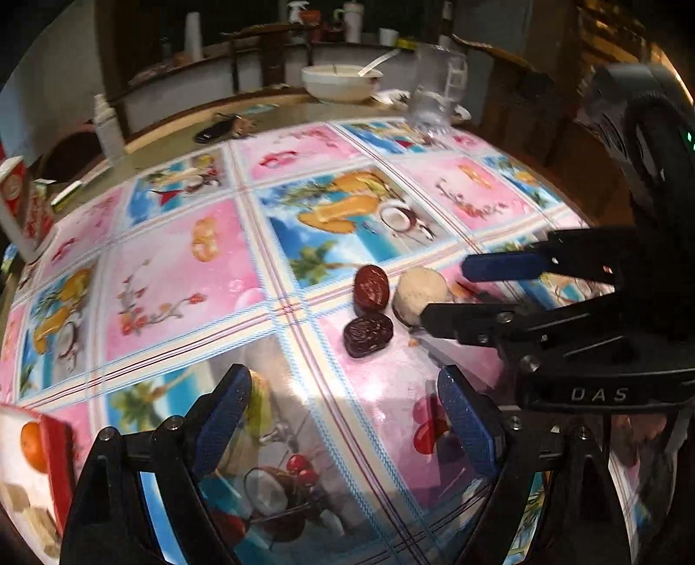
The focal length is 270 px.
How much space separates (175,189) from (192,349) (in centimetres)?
20.0

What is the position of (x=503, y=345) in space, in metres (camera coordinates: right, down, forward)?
(0.058, 0.019, 0.085)

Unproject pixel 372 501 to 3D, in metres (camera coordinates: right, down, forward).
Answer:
(0.013, 0.097, 0.097)

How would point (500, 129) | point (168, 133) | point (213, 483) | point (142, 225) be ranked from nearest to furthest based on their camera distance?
point (213, 483)
point (142, 225)
point (168, 133)
point (500, 129)

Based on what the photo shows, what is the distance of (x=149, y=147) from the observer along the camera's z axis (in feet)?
1.09

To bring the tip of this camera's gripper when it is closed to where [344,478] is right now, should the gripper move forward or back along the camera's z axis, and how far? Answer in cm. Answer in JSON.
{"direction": "back", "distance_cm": 2.7}

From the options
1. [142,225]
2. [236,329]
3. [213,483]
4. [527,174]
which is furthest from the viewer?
[527,174]

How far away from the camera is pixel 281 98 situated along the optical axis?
51.9cm

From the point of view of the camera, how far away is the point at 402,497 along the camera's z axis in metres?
0.10

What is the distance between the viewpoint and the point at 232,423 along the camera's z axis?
9.0 cm

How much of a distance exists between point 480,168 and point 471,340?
0.29 metres

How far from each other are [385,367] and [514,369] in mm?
76

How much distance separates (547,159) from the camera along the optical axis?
31.51 inches

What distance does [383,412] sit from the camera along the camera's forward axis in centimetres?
12.4

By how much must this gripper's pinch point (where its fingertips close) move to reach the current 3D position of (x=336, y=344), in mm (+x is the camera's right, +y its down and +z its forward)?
(-4, -7, 14)

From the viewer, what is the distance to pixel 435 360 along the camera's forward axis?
0.14 metres

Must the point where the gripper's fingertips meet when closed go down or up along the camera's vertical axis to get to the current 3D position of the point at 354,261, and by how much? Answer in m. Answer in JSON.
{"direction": "up", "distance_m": 0.057}

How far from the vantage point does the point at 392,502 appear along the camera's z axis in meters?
0.10

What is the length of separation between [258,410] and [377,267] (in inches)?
4.08

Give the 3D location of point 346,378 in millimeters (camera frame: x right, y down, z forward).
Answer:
(1, 44, 134)

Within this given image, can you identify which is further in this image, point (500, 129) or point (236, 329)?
point (500, 129)

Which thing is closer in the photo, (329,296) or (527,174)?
(329,296)

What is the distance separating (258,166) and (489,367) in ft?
0.92

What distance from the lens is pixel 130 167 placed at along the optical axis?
0.29m

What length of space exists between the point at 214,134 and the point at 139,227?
0.20m

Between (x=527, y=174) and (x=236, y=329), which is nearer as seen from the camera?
(x=236, y=329)

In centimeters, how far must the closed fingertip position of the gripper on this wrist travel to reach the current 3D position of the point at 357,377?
1.2
